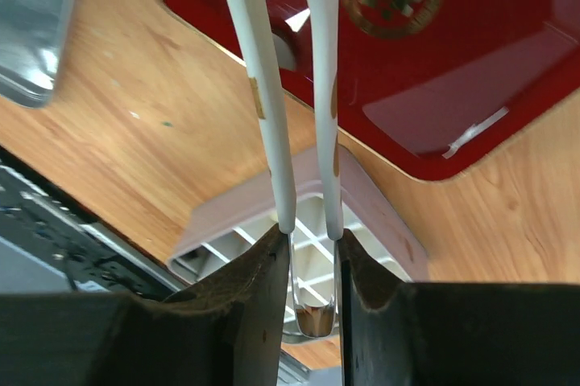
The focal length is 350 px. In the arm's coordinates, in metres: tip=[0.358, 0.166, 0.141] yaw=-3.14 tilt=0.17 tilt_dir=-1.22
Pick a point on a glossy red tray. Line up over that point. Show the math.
Glossy red tray: at (458, 67)
Spot straight below the gripper: (328, 101)
Error right in the picture ≈ 0.083 m
Error up in the picture ≈ 0.027 m
Picture right, in the arm's axes = (cos(yaw), sin(yaw)) = (cos(-3.14), sin(-3.14)) = (-1.000, -0.002)
Picture up, in the arm's axes = (-sin(yaw), cos(yaw)) = (0.002, -1.000)
Move = error right * picture right + error up * picture up = 0.083 * (-1.000, -0.002) + 0.027 * (0.002, -1.000) = (-0.083, -0.027) m
Target = tip + move = (0.358, 0.166) + (-0.083, -0.027) = (0.275, 0.139) m
Distance to move = sqrt((-0.083)^2 + (-0.027)^2) = 0.087 m
Lined up already (within 0.02 m)? 0.087 >= 0.02, so no
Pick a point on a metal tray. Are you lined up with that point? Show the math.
Metal tray: at (26, 22)
Spot straight below the gripper: (328, 101)
Error right in the picture ≈ -0.196 m
Error up in the picture ≈ 0.051 m
Picture right, in the arm's axes = (cos(yaw), sin(yaw)) = (cos(-3.14), sin(-3.14)) = (-1.000, -0.002)
Picture up, in the arm's axes = (-sin(yaw), cos(yaw)) = (0.002, -1.000)
Move = error right * picture right + error up * picture up = -0.196 * (-1.000, -0.002) + 0.051 * (0.002, -1.000) = (0.196, -0.051) m
Target = tip + move = (0.358, 0.166) + (0.196, -0.051) = (0.554, 0.115) m
Distance to move = sqrt(0.196^2 + (-0.051)^2) = 0.203 m
Lined up (within 0.02 m)? 0.203 >= 0.02, so no
